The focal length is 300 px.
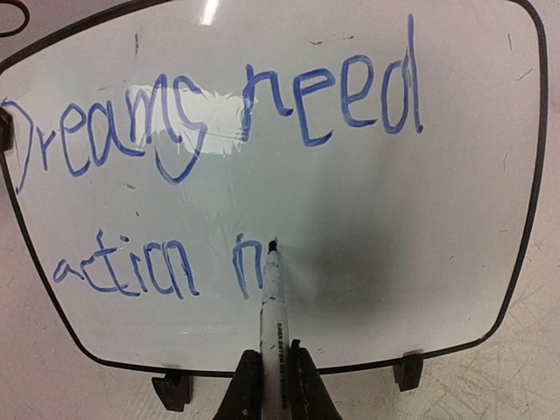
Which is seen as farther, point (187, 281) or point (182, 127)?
point (187, 281)

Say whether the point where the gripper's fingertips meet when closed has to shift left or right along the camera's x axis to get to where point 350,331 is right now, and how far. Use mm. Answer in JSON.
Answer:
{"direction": "right", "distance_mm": 40}

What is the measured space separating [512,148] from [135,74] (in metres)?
0.173

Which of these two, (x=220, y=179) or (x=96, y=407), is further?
(x=96, y=407)

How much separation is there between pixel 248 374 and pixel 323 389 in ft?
0.066

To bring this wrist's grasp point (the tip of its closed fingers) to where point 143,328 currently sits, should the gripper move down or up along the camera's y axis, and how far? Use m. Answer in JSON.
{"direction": "down", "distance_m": 0.019}

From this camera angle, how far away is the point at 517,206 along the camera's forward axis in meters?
0.122

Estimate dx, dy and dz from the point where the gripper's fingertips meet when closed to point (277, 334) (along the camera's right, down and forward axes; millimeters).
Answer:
(-1, -10, 0)

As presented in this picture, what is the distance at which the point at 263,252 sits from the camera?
0.443 ft

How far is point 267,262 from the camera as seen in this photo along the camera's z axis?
0.127 meters

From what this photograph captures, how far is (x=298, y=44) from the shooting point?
102 mm

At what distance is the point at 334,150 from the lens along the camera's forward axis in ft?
0.383

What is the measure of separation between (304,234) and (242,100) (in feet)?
0.204

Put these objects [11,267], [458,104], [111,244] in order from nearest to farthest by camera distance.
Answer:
[458,104]
[111,244]
[11,267]

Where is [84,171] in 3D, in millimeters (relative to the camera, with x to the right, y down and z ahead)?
(-90, -19, 124)

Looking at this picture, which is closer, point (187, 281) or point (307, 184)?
point (307, 184)

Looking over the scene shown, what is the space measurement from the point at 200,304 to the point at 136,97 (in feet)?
0.344

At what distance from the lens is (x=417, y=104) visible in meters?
0.108

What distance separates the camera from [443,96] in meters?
0.106

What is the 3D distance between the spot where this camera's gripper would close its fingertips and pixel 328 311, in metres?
0.059

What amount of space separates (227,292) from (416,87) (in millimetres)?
127

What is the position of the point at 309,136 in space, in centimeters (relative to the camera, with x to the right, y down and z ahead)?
(1.4, -2.9, 11.5)

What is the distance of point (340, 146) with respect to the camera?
11.6 centimetres

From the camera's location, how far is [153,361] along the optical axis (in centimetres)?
17.0

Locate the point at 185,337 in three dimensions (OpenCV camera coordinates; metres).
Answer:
(-0.050, 0.073, 0.159)

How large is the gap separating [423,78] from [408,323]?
0.126m

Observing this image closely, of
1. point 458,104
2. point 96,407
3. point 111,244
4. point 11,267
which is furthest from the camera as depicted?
point 11,267
